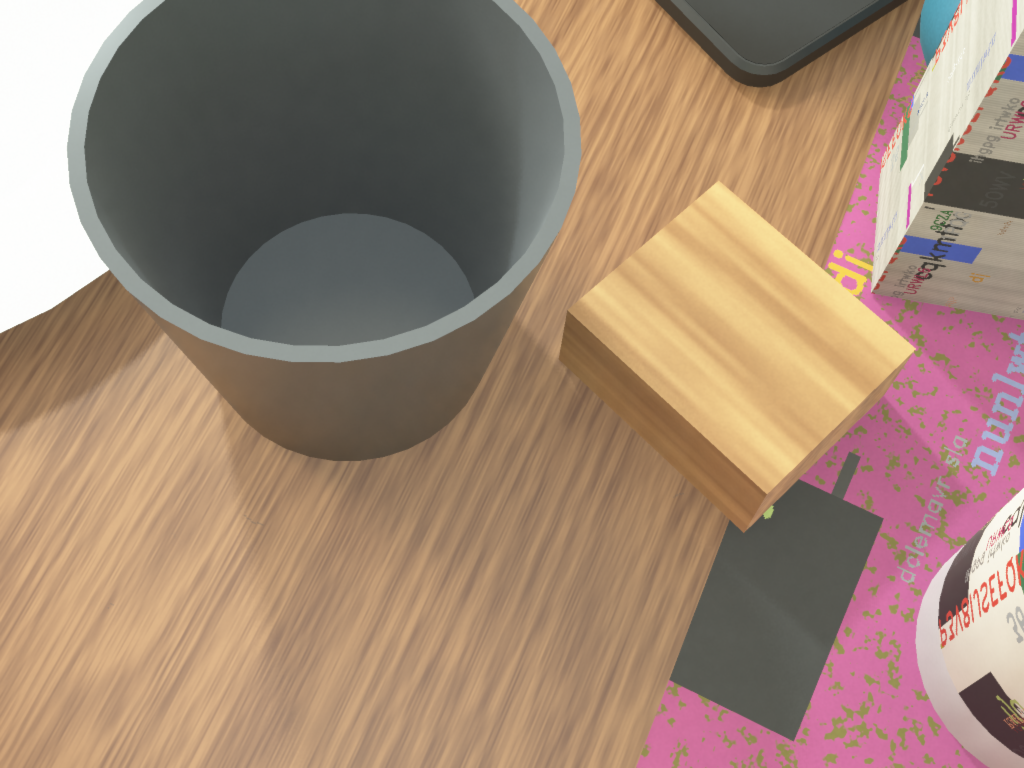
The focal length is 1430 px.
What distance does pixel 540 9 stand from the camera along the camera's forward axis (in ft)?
1.19

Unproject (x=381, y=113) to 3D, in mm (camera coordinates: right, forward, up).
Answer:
(-28, 304, 57)

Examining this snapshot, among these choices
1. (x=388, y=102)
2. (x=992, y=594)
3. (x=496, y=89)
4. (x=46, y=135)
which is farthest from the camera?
(x=46, y=135)

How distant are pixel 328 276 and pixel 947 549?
148 mm

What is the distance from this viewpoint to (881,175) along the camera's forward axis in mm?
344

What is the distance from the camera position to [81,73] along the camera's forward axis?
343 millimetres

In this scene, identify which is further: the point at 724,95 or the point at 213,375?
the point at 724,95

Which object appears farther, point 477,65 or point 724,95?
point 724,95

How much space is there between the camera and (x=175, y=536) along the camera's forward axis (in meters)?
0.30

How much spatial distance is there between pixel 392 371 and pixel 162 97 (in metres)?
0.08

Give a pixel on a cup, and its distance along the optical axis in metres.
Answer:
(328, 199), 0.326 metres

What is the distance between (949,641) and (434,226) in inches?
5.58

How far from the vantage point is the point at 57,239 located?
0.32 meters

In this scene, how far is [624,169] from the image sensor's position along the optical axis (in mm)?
344

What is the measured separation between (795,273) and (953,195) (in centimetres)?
3.6

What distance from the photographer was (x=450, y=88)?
11.43 inches

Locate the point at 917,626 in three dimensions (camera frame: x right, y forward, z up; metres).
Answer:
(0.085, 0.299, -0.051)

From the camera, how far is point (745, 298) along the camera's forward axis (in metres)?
0.30
